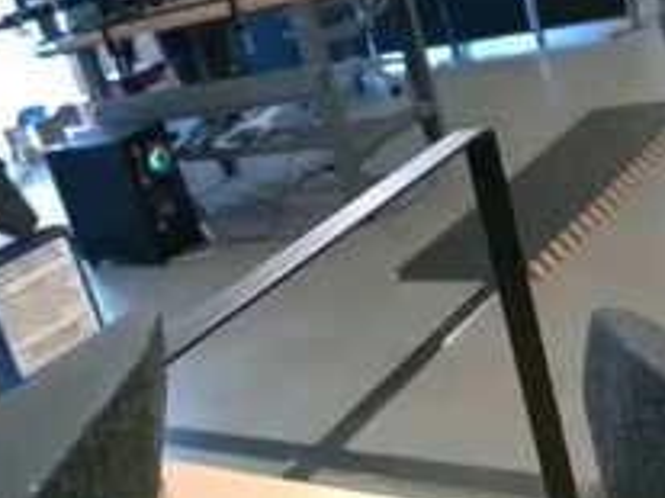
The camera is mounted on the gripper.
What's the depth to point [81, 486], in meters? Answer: 0.08
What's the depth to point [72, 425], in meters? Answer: 0.08
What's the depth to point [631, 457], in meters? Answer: 0.10
